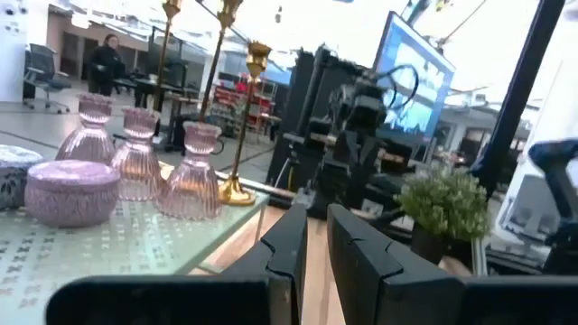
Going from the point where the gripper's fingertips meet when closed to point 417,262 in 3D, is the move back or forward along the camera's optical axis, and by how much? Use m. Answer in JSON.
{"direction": "back", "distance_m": 0.046}

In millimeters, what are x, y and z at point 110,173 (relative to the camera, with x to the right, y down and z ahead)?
(-152, 7, 244)

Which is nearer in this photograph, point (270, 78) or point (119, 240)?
point (119, 240)

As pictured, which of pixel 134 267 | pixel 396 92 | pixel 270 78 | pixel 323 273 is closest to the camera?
pixel 134 267

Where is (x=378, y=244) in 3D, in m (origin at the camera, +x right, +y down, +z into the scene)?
(0.022, 0.020, 0.073)

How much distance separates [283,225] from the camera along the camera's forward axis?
86mm

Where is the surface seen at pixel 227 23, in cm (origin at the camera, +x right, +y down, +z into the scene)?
(-7.7, -17.2, 35.0)

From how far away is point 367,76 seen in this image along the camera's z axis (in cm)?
57.1

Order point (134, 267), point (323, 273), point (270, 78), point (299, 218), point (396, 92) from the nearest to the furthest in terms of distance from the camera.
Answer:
point (299, 218)
point (134, 267)
point (323, 273)
point (396, 92)
point (270, 78)

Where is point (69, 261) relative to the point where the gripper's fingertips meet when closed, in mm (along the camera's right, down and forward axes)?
(-151, 42, 74)

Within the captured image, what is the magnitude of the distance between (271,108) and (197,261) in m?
3.821

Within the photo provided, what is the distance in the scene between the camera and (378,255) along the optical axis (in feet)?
0.221

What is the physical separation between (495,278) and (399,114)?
107.9 cm

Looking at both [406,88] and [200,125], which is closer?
[200,125]

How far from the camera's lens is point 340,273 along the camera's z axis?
0.089 metres

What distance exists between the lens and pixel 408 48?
1046 mm

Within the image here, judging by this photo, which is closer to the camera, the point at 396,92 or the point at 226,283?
the point at 226,283

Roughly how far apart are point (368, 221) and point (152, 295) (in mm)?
709

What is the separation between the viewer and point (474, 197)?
55.4 cm

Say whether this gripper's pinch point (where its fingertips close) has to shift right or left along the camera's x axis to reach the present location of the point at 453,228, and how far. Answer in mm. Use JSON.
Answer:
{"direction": "right", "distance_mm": 305}

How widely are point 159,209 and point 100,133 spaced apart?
109 millimetres

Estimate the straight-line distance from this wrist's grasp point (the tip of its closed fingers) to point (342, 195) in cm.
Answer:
67.0

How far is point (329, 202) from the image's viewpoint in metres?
0.753

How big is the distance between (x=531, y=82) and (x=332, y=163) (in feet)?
1.466

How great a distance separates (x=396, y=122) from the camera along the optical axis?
103.1 cm

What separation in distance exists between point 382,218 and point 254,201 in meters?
0.455

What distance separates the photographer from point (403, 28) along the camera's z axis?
3.323ft
